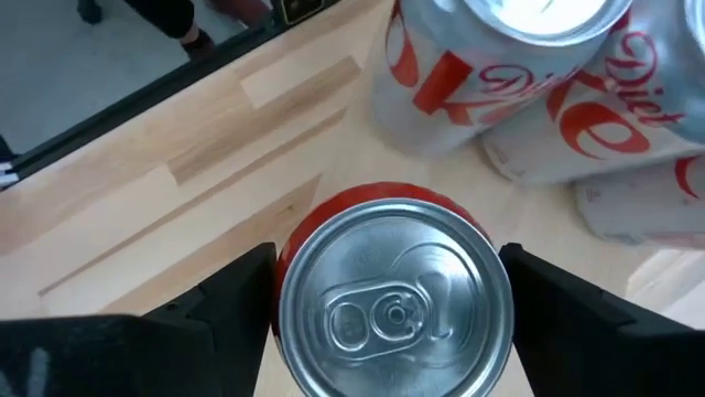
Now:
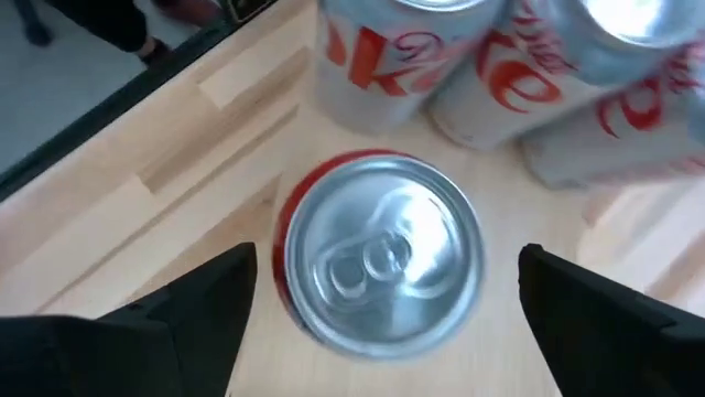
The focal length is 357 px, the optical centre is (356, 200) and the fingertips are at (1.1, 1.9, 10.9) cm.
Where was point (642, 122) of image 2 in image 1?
out of view
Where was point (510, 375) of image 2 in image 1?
out of view
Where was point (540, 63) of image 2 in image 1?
[632, 110]
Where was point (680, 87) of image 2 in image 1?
out of view
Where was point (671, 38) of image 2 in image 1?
out of view
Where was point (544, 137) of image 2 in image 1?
[602, 183]
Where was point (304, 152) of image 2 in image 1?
[343, 166]
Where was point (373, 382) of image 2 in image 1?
out of view
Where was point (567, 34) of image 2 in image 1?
[674, 83]
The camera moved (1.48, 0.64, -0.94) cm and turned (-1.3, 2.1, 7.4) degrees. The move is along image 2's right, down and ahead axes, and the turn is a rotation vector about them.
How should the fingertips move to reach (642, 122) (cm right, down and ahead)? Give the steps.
Same point in image 1: out of view, so can't triangulate
Estimated depth ≈ 14.0 cm
Right of the camera ≈ 11.4 cm
Down from the camera ≈ -3.1 cm
From the fingertips = (right, down, depth) - fingertips = (11.4, -3.1, 14.0) - (1.1, 1.9, 10.9) = (10.3, -5.0, 3.1) cm
Between the fingers? no
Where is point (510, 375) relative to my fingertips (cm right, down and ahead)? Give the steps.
Same point in image 1: out of view, so can't triangulate
Estimated depth ≈ 21.5 cm
Right of the camera = (x - centre x) · depth / focal length = (510 - 356) · 21.5 / 357 = 9.3 cm
Down from the camera = (y - centre y) · depth / focal length = (375 - 200) · 21.5 / 357 = 10.5 cm
From the fingertips = (right, down, depth) - fingertips = (9.3, 10.5, 21.5) - (1.1, 1.9, 10.9) = (8.2, 8.6, 10.6) cm
Between the fingers? no
